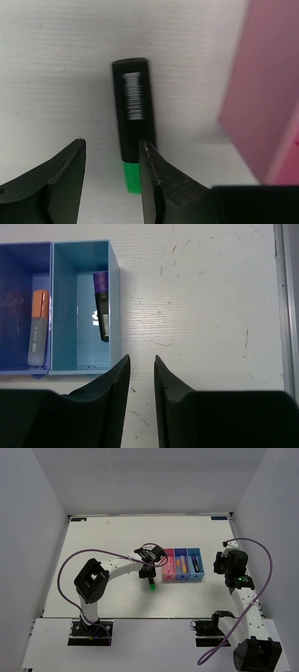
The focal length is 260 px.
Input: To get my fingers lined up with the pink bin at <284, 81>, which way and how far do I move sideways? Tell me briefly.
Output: Should be 80mm right.
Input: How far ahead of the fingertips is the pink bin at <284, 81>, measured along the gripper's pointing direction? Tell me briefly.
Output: Around 5mm forward.
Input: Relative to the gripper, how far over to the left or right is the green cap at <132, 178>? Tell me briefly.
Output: About 14mm right, I think.
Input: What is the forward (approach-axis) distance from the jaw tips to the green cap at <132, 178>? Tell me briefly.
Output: Close to 7mm.
